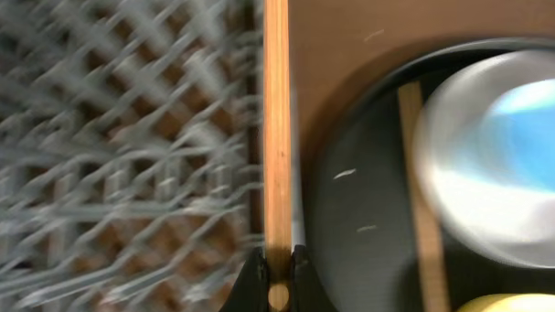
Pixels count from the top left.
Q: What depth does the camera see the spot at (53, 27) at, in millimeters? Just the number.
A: 322
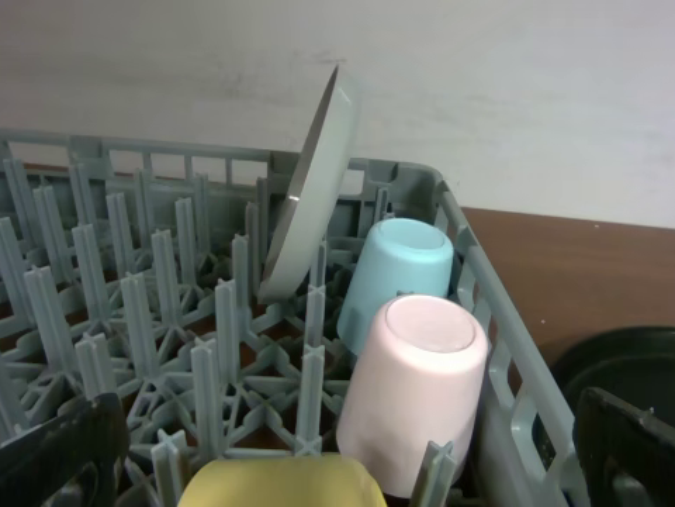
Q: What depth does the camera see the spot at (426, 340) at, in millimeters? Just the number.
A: 209
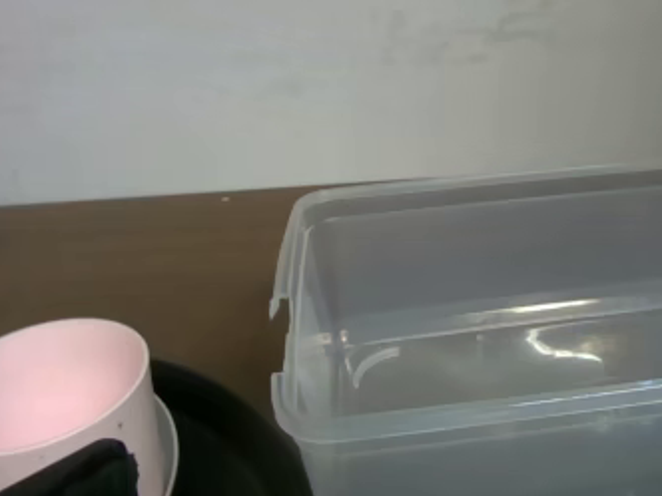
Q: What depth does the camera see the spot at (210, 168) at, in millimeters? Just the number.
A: 644
